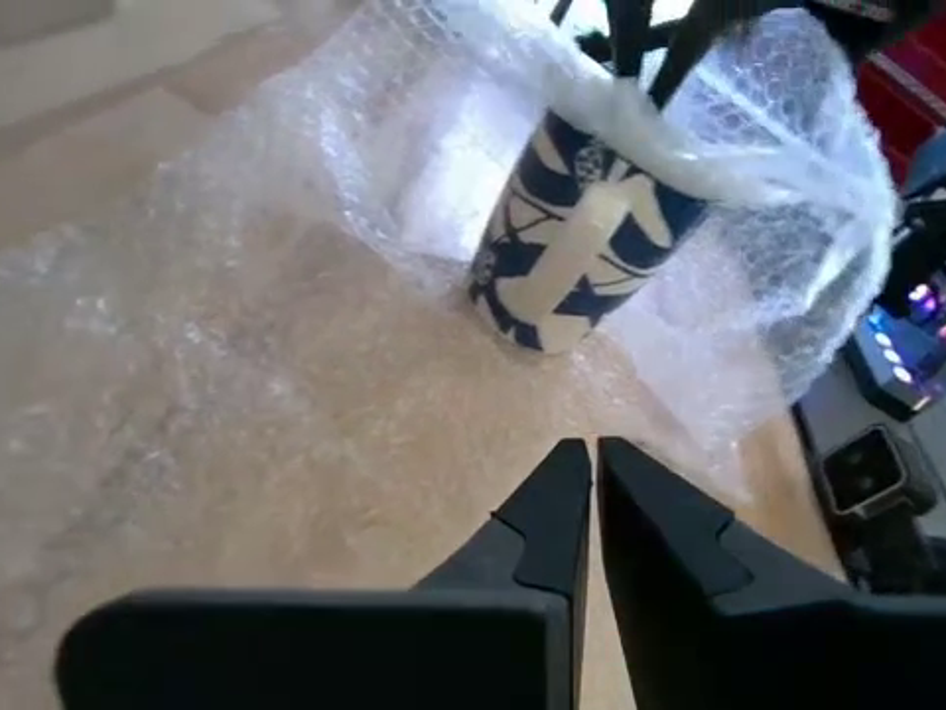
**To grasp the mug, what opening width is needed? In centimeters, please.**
~7.4 centimetres.

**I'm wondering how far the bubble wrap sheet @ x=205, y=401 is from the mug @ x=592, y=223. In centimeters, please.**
~15.3 centimetres.

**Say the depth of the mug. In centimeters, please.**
~25.2 centimetres.

